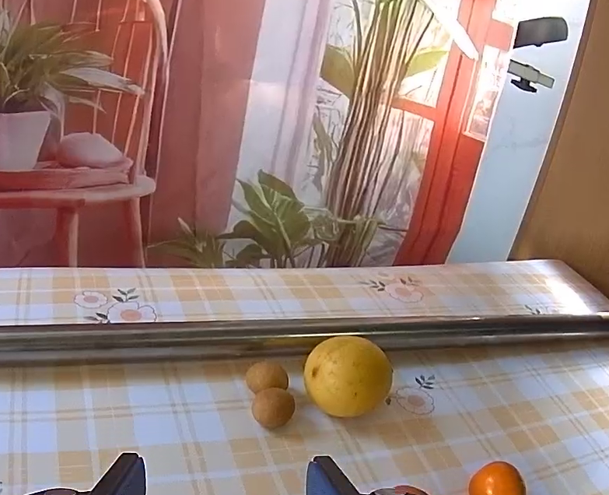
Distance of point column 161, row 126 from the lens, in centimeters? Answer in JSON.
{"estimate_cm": 75.2}
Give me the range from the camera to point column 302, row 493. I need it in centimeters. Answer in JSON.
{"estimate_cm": 32.3}
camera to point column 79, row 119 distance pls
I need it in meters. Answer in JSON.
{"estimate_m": 0.708}
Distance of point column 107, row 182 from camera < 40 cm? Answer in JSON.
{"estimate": false}
